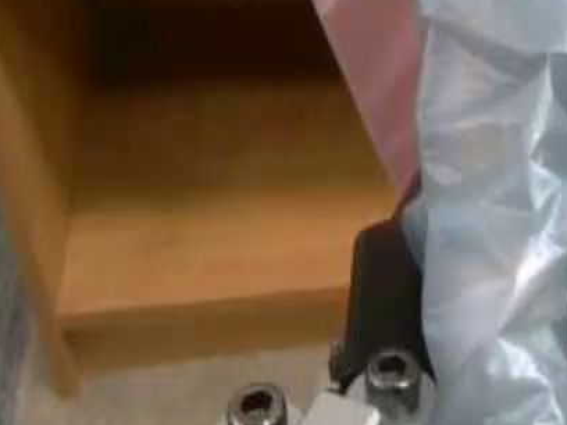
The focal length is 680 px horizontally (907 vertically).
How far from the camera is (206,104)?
0.617 meters

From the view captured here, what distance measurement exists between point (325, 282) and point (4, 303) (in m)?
0.265

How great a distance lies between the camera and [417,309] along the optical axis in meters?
0.110

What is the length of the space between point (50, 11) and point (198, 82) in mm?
147

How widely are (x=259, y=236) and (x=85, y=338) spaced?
13.4 cm

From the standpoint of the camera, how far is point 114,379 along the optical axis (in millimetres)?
541

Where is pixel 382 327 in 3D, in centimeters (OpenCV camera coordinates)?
(1.6, 1.4, 10.9)

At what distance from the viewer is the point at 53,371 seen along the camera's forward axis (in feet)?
1.706

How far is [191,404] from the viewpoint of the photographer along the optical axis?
0.527 meters

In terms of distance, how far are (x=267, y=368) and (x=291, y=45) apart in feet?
0.821

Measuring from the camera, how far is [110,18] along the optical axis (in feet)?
2.247

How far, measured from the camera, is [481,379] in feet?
0.302

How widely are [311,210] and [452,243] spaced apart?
1.465 feet

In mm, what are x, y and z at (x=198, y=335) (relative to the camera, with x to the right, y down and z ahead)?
(-62, 69, 531)

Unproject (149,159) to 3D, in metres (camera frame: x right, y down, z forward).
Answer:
(-0.106, -0.033, 0.579)

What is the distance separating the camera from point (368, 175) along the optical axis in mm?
569

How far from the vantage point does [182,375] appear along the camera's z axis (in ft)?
1.771
